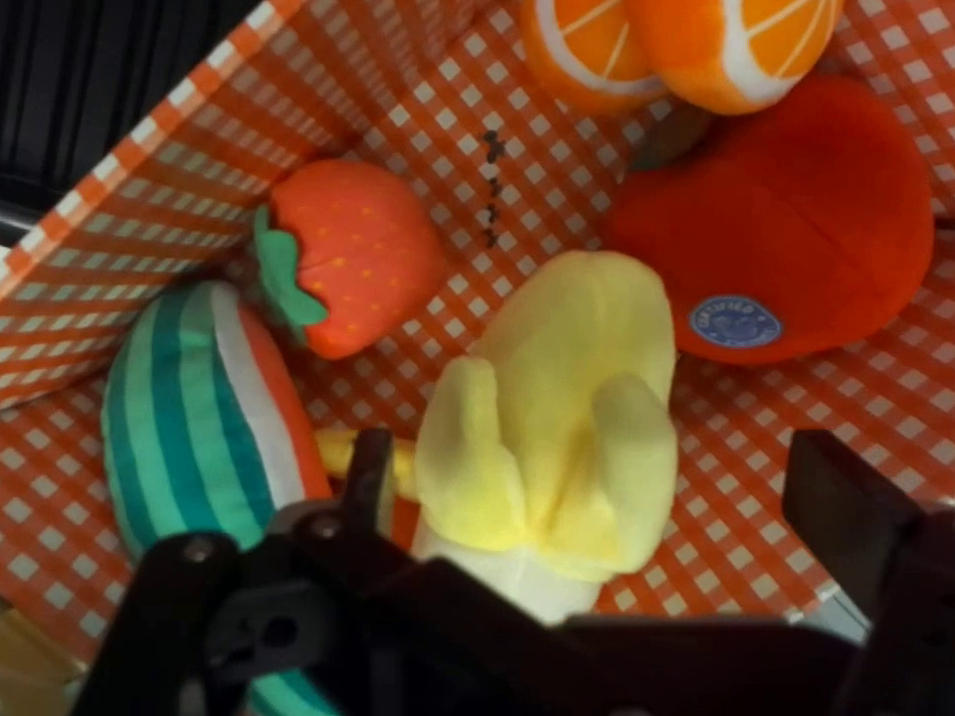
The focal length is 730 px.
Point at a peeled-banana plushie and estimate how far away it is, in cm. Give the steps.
Position in the image: (546, 444)
Endpoints: (419, 434), (676, 438)
Size in the image = √((676 - 419)² + (438 - 434)²) = 257 px
Real size ≈ 5.9 cm
Distance from the camera = focal length × real size / size in the image = 730 × 5.9 / 257 = 16.8 cm
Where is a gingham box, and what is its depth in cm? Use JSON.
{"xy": [378, 81], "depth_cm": 19.9}
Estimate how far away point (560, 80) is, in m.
0.20
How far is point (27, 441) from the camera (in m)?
0.20
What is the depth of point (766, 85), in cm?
16.4
